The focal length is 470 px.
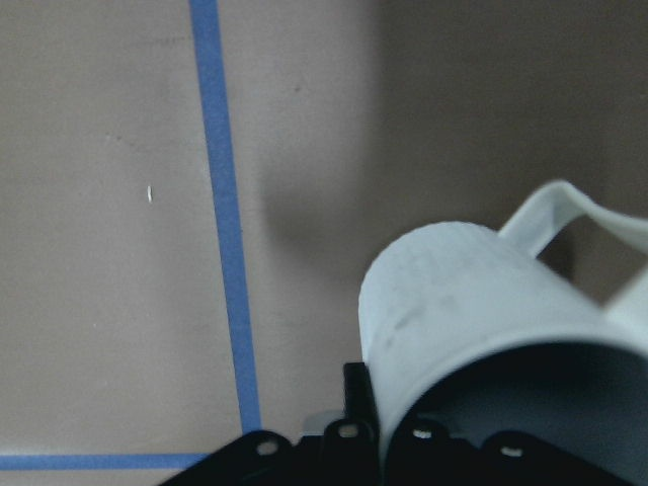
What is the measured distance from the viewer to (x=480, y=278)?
0.511 ft

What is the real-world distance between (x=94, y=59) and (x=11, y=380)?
17.5 cm

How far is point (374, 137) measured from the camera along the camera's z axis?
20.5 centimetres

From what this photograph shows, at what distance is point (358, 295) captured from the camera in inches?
9.01

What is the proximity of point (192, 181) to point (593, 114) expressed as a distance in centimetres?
17.7

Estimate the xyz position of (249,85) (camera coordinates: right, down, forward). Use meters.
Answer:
(-0.034, -0.067, 0.199)

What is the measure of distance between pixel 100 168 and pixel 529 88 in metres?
0.190

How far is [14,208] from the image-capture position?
21.8cm

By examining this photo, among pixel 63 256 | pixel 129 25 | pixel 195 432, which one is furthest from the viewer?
pixel 195 432

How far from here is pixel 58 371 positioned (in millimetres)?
246

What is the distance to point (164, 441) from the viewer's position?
260 millimetres

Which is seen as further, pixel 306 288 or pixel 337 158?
pixel 306 288

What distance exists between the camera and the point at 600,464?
0.502 ft

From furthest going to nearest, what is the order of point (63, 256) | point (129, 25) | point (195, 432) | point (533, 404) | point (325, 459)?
1. point (195, 432)
2. point (63, 256)
3. point (129, 25)
4. point (533, 404)
5. point (325, 459)

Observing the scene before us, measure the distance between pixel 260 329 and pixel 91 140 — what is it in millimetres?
118

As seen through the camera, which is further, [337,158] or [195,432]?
[195,432]

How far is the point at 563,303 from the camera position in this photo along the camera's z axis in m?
0.163

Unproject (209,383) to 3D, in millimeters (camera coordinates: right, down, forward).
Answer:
(-63, 75, 247)

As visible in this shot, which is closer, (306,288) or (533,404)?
(533,404)

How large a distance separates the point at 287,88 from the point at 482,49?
8.2cm

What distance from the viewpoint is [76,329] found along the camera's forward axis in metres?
0.238

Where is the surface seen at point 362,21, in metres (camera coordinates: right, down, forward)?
(0.014, -0.090, 0.190)

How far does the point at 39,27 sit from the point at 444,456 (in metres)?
0.218
